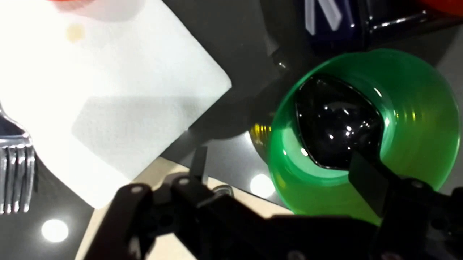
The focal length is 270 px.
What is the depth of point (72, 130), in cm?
20.6
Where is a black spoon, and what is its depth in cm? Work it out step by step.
Position in the image: (338, 123)
Opposite edges: (301, 142), (366, 99)
Size in the image = sqrt((366 - 301)^2 + (142 - 99)^2) = 78 px
Real size ≈ 5.2 cm
Distance = focal length * real size / size in the image = 270 * 5.2 / 78 = 18.0 cm
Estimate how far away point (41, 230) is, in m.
0.232
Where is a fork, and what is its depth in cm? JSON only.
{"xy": [14, 169], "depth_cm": 21.0}
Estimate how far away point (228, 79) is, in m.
0.198
